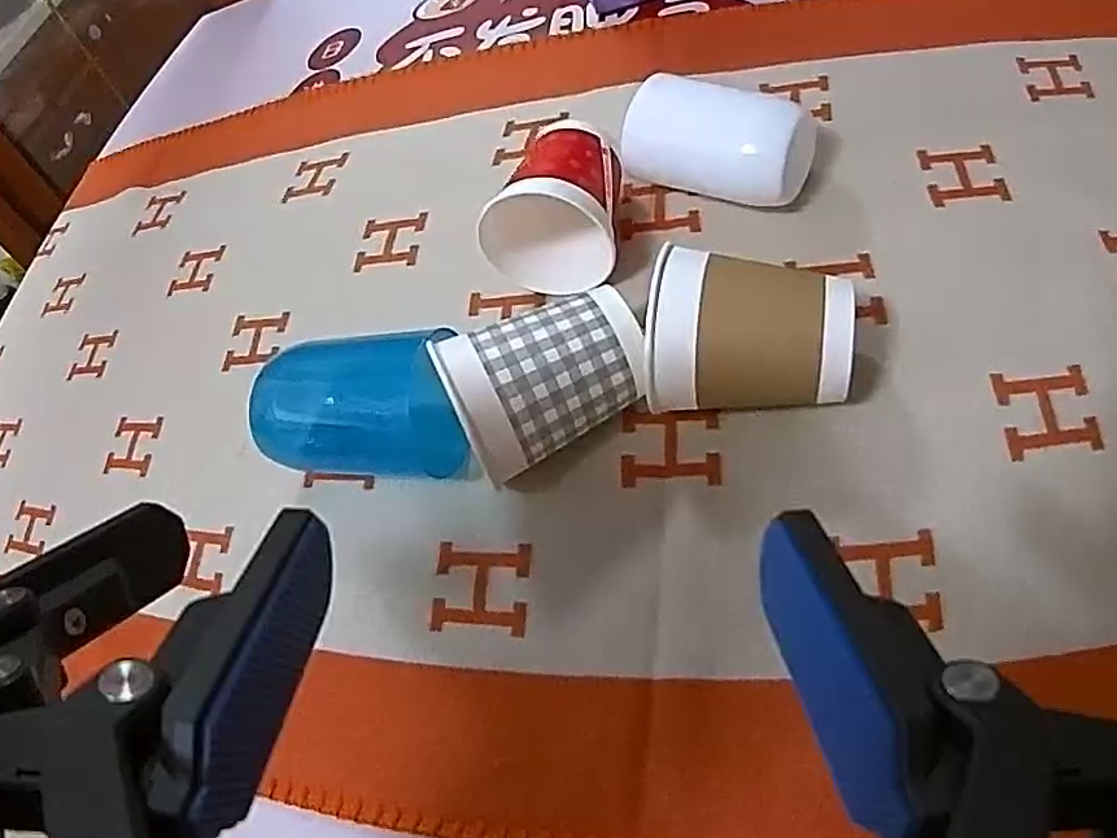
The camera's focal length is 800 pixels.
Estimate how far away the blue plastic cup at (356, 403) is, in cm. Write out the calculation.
Real size ≈ 6.6 cm
Edge pixels: (349, 337), (364, 475)
Size in the image = √((364 − 349)² + (475 − 337)²) = 139 px
Distance from the camera = focal length × real size / size in the image = 800 × 6.6 / 139 = 38.0 cm
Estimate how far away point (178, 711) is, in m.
0.073
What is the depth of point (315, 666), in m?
0.339
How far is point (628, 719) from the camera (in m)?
0.285
